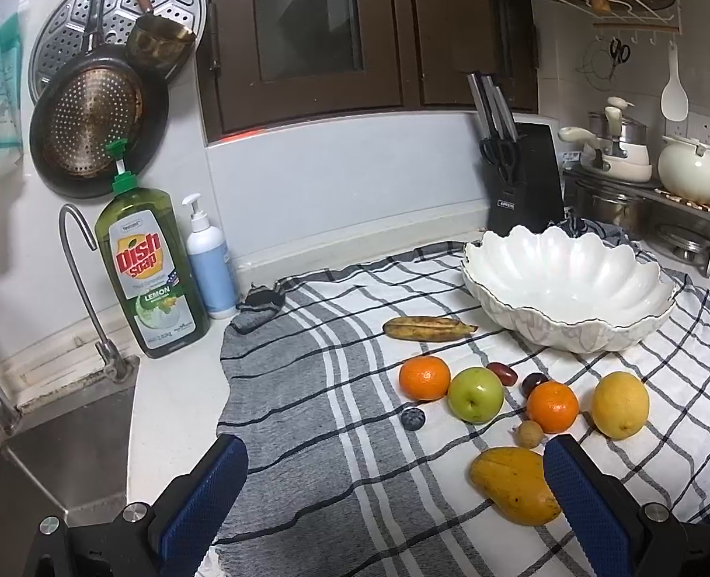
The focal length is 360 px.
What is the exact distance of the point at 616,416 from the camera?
0.21m

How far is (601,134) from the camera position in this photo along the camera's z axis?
597mm

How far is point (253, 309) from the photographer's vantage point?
0.50 metres

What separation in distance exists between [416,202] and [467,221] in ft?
0.40

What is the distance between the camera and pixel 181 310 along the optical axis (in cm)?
44.9

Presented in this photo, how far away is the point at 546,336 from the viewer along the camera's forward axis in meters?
0.32

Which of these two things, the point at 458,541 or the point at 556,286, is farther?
the point at 556,286

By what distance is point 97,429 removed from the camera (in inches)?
13.90

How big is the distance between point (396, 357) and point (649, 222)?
700 mm

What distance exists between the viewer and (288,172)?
1.802ft

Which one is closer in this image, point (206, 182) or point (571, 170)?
point (206, 182)

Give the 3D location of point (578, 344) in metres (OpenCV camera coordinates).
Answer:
(0.220, 0.051, 0.302)

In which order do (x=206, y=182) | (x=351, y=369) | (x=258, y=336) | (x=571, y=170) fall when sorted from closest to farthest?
(x=351, y=369) < (x=258, y=336) < (x=206, y=182) < (x=571, y=170)

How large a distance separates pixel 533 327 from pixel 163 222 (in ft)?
1.45

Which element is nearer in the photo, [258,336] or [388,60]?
[258,336]

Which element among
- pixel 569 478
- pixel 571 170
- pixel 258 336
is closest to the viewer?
pixel 569 478

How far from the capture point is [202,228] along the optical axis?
47.0cm

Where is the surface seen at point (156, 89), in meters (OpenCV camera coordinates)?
(-0.285, -0.288, 0.395)

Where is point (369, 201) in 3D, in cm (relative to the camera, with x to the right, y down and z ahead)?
(2.3, -15.5, 62.6)

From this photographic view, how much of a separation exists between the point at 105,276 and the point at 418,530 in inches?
21.92

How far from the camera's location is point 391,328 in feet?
1.33

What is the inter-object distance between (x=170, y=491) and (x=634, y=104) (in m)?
1.04

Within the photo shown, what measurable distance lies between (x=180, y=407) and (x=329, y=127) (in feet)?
1.51
